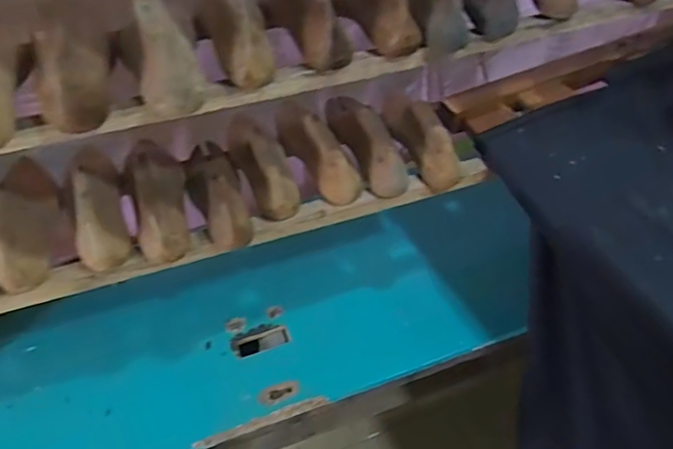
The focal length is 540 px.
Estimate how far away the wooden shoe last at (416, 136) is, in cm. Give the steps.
Endpoints: (393, 94), (455, 185)
Physical span ≈ 15.9 cm
Apparent span = √((455 - 393)² + (185 - 94)²) = 110 px
Depth = focal length × physical span / apparent span = 540 × 15.9 / 110 = 78.1 cm
